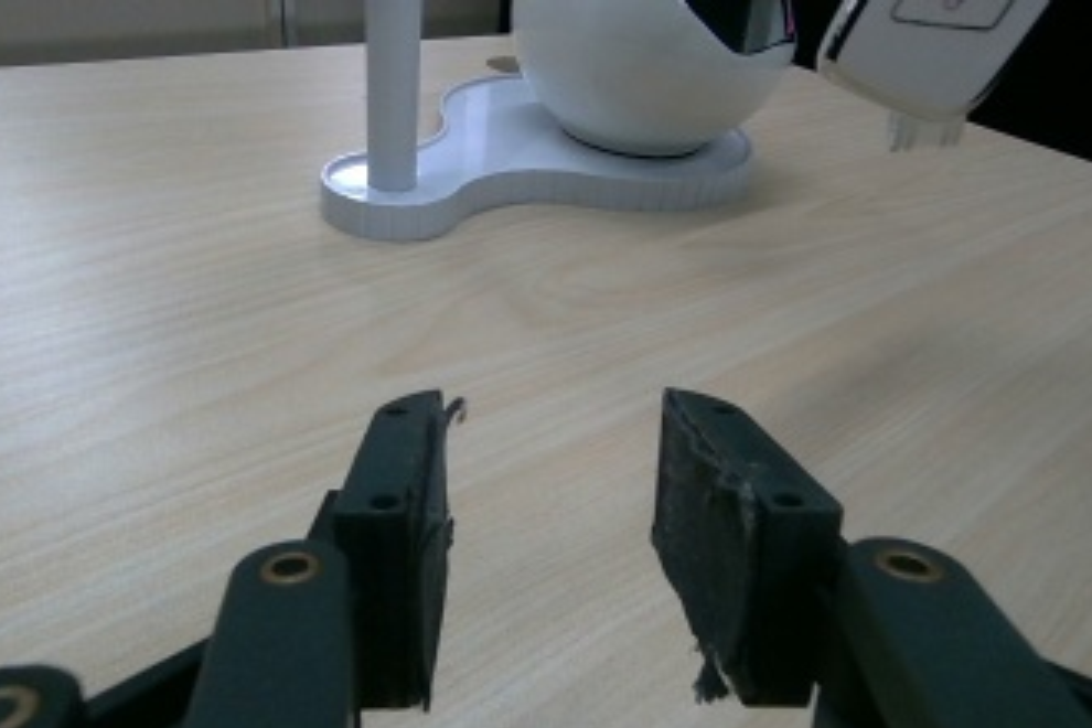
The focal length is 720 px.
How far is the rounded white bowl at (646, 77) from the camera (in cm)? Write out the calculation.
Physical size ~ 11.4 cm
Opposite edges: (527, 79), (779, 79)
Apparent size = 779 - 527 = 252 px
Depth = focal length * physical size / apparent size = 720 * 11.4 / 252 = 32.6 cm
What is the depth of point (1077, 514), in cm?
20.2
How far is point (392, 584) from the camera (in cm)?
7.5
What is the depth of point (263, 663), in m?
0.06
